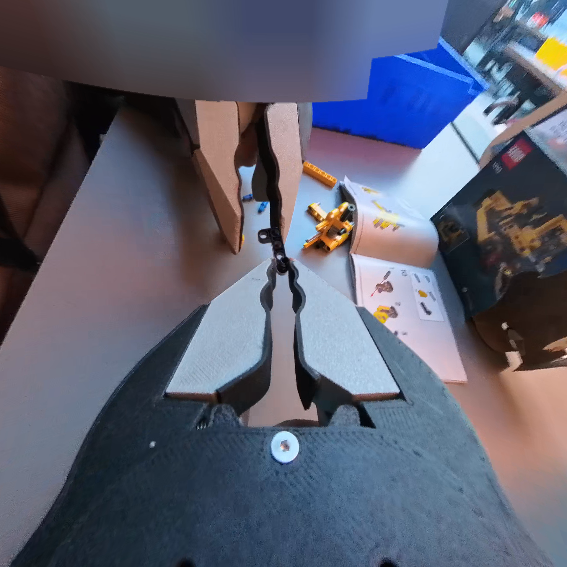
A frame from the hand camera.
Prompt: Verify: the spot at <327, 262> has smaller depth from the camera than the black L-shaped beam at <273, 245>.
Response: no

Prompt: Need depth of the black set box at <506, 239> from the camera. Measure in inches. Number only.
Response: 8.8

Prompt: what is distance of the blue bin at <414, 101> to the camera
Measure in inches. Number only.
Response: 13.2

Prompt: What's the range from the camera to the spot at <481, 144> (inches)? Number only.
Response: 20.3

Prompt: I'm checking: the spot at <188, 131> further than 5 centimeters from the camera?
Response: yes

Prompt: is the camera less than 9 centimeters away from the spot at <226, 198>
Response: no

